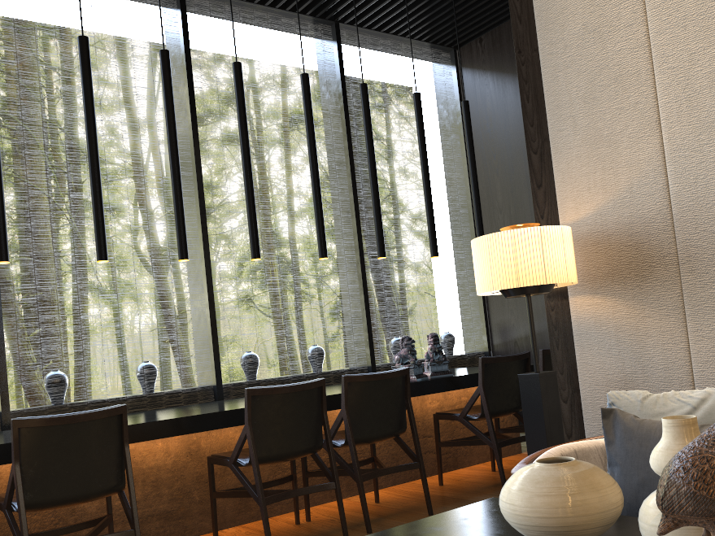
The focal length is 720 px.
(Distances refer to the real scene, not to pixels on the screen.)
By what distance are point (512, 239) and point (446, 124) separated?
510cm

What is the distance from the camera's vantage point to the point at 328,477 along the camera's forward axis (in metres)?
3.68

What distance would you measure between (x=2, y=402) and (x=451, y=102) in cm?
516

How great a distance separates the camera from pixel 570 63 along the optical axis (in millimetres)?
2877

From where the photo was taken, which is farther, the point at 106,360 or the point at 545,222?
the point at 106,360

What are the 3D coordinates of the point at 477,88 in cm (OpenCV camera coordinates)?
(121, -181, 740)

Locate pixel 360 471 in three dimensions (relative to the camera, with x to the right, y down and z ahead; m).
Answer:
(0.02, 1.13, 3.93)

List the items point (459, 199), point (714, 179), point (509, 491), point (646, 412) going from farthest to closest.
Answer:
point (459, 199) > point (714, 179) > point (646, 412) > point (509, 491)

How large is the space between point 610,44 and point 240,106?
2528 mm

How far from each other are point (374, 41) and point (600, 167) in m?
4.84

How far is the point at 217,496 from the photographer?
12.2 ft

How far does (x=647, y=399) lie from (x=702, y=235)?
0.65m

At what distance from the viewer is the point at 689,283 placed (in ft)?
8.15

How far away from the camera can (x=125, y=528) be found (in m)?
3.76

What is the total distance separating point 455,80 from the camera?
758 cm

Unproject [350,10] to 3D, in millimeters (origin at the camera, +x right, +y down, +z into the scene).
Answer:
(-64, -2268, 6503)

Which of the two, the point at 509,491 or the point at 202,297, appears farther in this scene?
the point at 202,297

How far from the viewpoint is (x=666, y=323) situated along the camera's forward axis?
8.38 feet

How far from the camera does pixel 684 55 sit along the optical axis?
8.21 feet

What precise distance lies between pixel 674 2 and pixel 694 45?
0.57ft

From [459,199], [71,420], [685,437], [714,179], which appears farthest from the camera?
[459,199]

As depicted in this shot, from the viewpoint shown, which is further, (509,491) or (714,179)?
(714,179)

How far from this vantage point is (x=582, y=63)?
2.84 m
